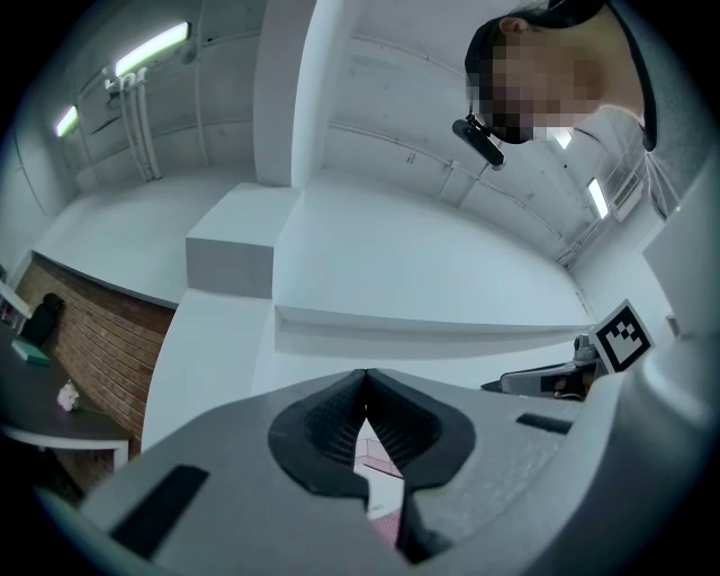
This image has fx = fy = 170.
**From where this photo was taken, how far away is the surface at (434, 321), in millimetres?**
783 mm

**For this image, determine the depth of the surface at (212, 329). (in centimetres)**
49.1 cm

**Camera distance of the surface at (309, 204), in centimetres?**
110.4 cm

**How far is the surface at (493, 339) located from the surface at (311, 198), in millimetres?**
1662 mm

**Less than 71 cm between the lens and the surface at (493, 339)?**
nope

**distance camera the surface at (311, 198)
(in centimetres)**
115.6 cm

